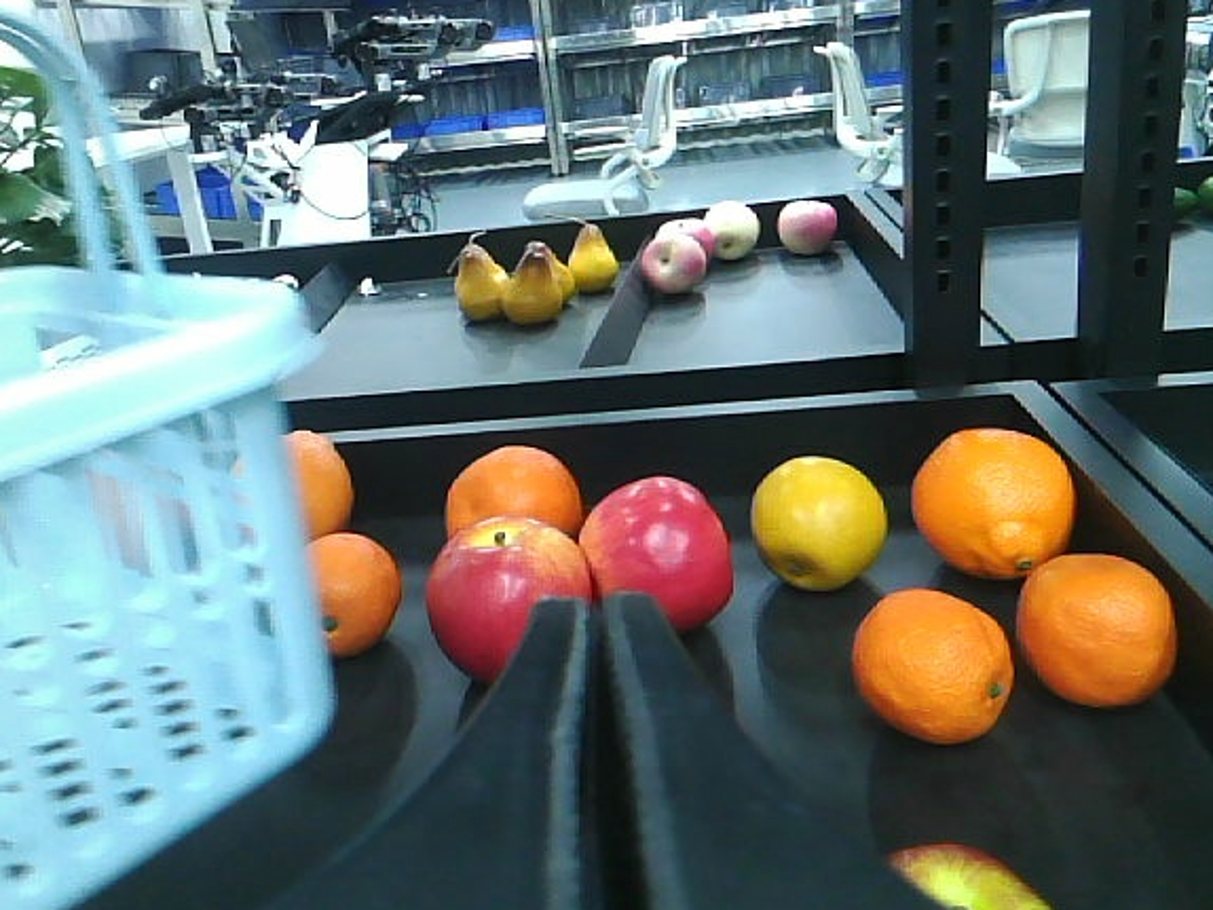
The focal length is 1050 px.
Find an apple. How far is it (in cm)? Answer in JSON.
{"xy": [504, 562], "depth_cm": 58.9}
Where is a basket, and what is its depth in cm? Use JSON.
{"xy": [123, 661], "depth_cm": 32.3}
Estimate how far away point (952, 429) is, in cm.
78.6
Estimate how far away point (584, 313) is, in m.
1.338
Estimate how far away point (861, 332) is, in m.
1.138
